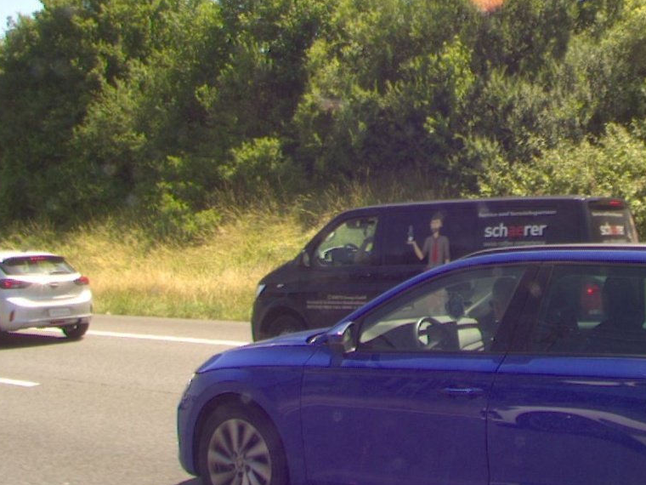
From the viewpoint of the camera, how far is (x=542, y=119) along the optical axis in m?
22.8

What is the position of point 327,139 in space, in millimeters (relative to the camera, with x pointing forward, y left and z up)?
(27184, -207, 3185)

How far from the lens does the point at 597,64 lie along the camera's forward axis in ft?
76.2

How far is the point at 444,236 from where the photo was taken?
877 centimetres

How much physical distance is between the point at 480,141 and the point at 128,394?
1530 cm

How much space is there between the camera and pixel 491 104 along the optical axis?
23.2m

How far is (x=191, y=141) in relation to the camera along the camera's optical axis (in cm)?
3220

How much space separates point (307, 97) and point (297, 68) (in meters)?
3.35

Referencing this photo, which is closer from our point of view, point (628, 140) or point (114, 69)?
point (628, 140)

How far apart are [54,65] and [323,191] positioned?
13707 millimetres

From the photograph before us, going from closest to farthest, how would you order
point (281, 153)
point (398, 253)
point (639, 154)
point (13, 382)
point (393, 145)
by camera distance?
point (398, 253) → point (13, 382) → point (639, 154) → point (393, 145) → point (281, 153)

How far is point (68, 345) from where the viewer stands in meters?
13.4

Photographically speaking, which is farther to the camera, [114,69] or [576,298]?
[114,69]

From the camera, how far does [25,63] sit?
36953 millimetres

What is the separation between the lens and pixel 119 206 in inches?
1253

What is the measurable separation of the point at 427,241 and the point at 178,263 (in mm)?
16966

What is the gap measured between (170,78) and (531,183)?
18588mm

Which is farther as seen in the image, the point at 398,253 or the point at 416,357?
the point at 398,253

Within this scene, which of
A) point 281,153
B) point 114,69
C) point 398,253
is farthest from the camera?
point 114,69

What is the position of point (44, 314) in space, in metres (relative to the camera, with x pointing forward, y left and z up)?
(13.27, 4.20, -1.05)

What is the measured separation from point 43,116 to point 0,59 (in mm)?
5238

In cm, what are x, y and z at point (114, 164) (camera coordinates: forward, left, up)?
(3323, 794, 288)

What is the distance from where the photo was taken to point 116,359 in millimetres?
11588
